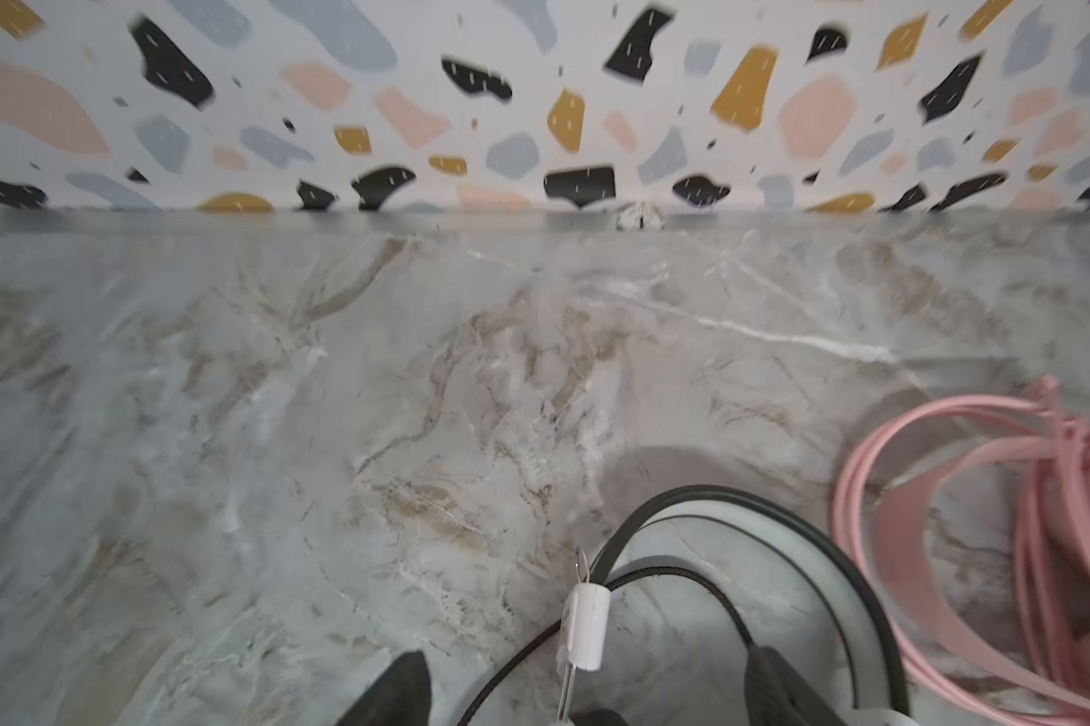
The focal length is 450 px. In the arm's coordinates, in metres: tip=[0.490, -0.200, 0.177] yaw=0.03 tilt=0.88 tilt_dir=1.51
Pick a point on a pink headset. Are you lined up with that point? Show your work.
Pink headset: pixel (1088, 475)
Spot straight below the gripper: (552, 654)
Error right in the picture ≈ 0.282 m
Error up in the picture ≈ 0.080 m
Picture right, in the arm's axes = (cos(yaw), sin(yaw)) = (cos(0.03), sin(0.03)) = (1.000, 0.030)
Picture up, in the arm's axes = (-sin(yaw), cos(yaw)) = (-0.030, 1.000)
Move = error right × picture right + error up × picture up = 0.282 × (1.000, 0.030) + 0.080 × (-0.030, 1.000) = (0.280, 0.088) m
Goal = tip + move = (0.490, -0.200) + (0.280, 0.088) = (0.770, -0.112) m
Length of the move = √(0.280² + 0.088²) = 0.294 m
Lined up (within 0.02 m)? 0.294 ≥ 0.02, so no
